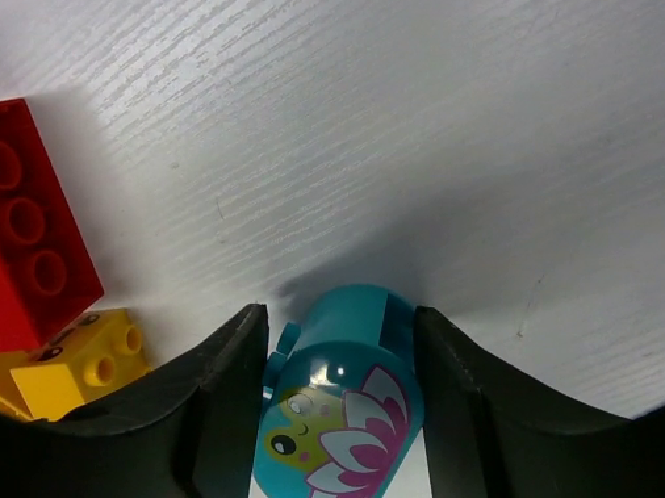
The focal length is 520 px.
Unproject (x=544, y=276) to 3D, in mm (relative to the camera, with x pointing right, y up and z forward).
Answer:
(58, -8, 141)

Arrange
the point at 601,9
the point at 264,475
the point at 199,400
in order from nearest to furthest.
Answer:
the point at 199,400, the point at 601,9, the point at 264,475

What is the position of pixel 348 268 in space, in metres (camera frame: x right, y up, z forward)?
(0.005, -0.006, 0.150)

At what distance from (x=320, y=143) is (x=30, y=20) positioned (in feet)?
0.273

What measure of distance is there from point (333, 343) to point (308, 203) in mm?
40

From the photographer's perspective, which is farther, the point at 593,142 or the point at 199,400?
the point at 593,142

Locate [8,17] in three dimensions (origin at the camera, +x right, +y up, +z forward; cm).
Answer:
(-8.6, 6.1, 13.7)

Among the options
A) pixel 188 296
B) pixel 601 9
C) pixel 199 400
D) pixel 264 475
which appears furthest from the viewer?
pixel 188 296

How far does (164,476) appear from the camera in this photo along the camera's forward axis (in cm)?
6.8

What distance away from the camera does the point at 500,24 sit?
0.391 feet

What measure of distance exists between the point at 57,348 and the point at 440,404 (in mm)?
112

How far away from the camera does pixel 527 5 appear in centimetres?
11.7

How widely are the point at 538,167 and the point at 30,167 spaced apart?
0.139 metres

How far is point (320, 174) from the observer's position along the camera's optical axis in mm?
140

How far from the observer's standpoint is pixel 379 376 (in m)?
0.124

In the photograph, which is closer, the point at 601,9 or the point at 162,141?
the point at 601,9

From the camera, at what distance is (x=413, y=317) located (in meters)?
0.148

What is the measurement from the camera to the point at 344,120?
5.26 inches

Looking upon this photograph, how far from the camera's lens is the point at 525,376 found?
3.60 inches

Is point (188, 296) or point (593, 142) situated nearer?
point (593, 142)

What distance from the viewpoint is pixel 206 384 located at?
0.090 meters

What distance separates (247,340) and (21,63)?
10.0cm

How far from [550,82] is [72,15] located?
4.80 inches
